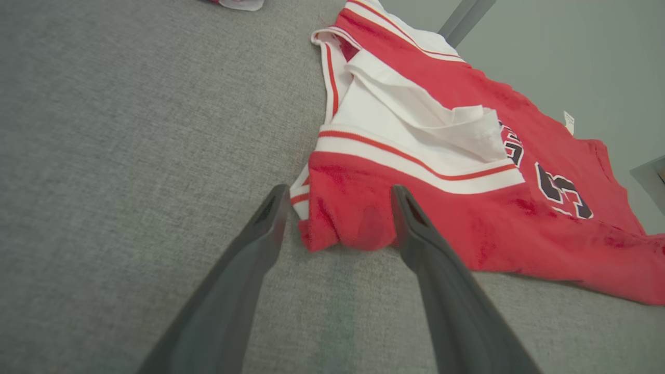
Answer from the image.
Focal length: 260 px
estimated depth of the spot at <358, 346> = 107 mm
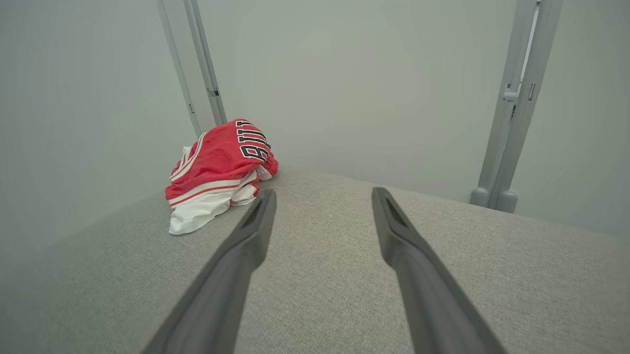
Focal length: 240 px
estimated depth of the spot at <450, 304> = 60 mm
